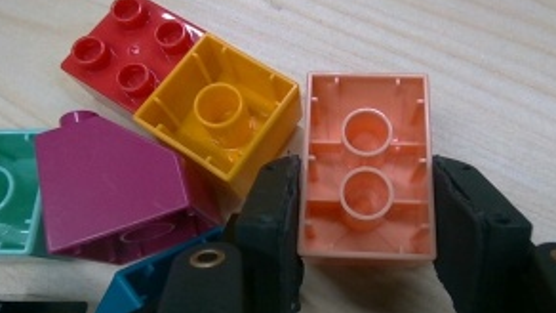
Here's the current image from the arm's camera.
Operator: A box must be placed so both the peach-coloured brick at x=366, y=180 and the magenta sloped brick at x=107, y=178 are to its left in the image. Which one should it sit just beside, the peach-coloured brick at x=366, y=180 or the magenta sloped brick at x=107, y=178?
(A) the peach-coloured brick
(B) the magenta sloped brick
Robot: (A) the peach-coloured brick
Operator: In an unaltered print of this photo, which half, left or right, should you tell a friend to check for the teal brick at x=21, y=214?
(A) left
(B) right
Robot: (A) left
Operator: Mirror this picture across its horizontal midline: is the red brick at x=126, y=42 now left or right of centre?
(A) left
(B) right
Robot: (A) left
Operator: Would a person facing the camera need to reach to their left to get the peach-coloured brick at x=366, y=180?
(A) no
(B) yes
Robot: (B) yes
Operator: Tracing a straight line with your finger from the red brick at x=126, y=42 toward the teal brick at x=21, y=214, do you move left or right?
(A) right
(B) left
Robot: (B) left
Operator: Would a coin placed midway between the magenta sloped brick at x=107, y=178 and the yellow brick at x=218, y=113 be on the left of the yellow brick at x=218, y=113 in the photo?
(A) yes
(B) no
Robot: (A) yes
